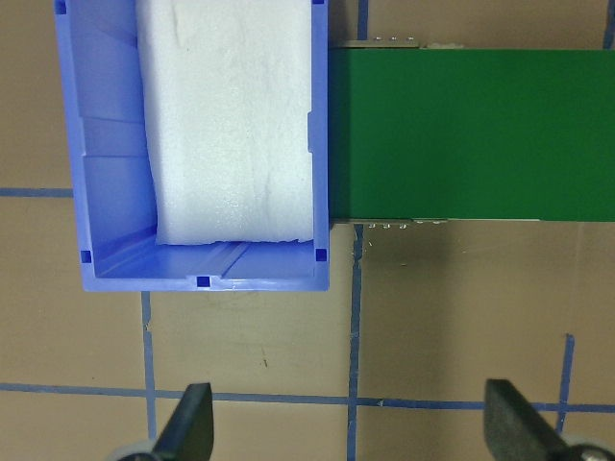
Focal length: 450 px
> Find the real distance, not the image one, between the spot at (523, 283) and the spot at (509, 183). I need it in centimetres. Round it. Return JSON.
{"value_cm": 14}
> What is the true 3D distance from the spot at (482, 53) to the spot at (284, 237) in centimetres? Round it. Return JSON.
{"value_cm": 25}
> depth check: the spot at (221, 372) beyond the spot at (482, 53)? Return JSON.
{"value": true}
